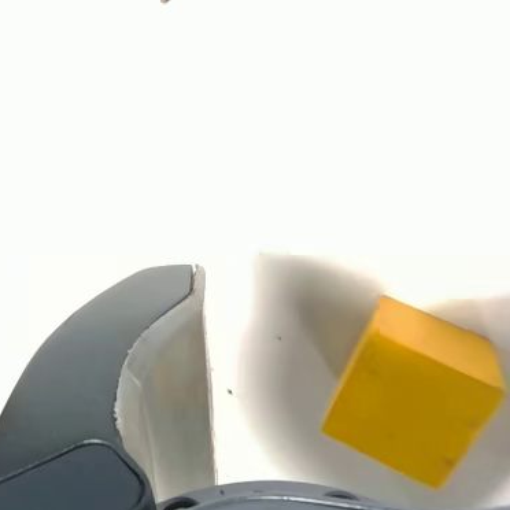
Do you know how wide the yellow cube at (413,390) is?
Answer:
It measures about 0.042 meters.
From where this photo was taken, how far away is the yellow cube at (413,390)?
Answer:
It's about 0.153 meters away.
